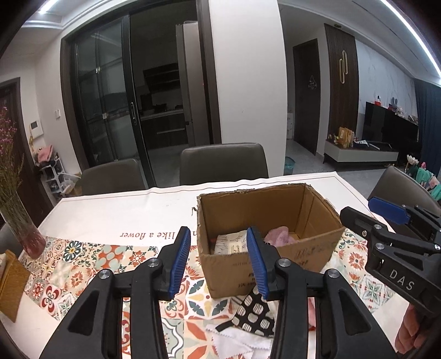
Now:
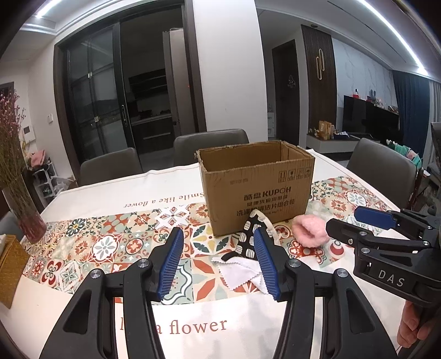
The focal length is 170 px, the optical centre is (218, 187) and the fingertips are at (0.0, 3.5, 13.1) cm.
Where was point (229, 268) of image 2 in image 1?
[222, 339]
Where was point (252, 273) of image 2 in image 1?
[244, 349]
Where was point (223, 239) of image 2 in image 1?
[222, 301]
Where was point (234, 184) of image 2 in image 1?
[237, 265]
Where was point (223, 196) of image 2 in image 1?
[223, 274]
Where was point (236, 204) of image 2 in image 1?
[238, 279]
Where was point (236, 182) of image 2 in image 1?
[240, 264]
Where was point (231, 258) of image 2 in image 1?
[226, 329]
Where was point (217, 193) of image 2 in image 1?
[215, 273]
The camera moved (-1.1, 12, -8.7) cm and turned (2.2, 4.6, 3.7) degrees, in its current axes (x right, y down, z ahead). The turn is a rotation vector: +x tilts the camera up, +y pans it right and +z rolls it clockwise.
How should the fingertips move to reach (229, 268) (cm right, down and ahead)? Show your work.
Same point in image 1: (222, 339)
Lens distortion: too large to triangulate
Estimated depth ≈ 28.1 cm
Right of the camera ≈ 2.0 cm
Down from the camera ≈ 14.5 cm
Offset = (right, down, depth) - fingertips = (2.0, 14.5, 28.1) - (0.0, 3.5, 13.1) = (2.0, 11.0, 15.0) cm
Between the fingers? no
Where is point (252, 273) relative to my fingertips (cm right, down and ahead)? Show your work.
Same point in image 1: (244, 349)
Lens distortion: too large to triangulate
Estimated depth ≈ 25.9 cm
Right of the camera ≈ 5.7 cm
Down from the camera ≈ 14.5 cm
Offset = (right, down, depth) - fingertips = (5.7, 14.5, 25.9) - (0.0, 3.5, 13.1) = (5.7, 11.0, 12.8) cm
Between the fingers? no
